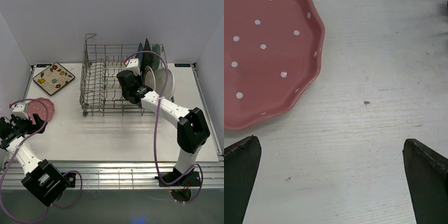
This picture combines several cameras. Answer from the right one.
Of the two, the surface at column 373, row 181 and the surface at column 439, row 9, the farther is the surface at column 439, row 9.
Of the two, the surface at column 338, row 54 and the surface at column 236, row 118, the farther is the surface at column 338, row 54.
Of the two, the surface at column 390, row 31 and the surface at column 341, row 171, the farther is the surface at column 390, row 31.
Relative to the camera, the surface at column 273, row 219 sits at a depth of 10in.
